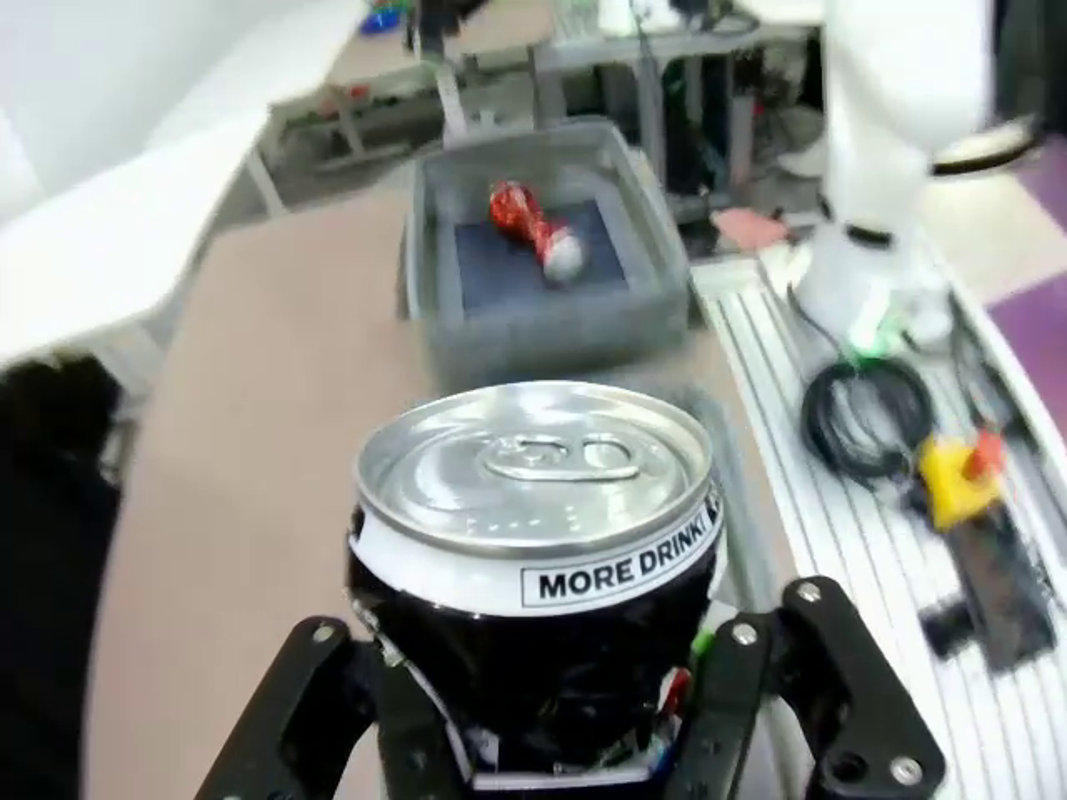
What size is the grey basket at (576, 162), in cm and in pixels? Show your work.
Actual span ≈ 23.2 cm
Edge pixels: (406, 276), (675, 229)
Apparent span = √((675 - 406)² + (276 - 229)²) = 273 px
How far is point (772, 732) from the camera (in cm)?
30.7
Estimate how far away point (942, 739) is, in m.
0.402
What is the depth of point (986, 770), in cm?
36.8
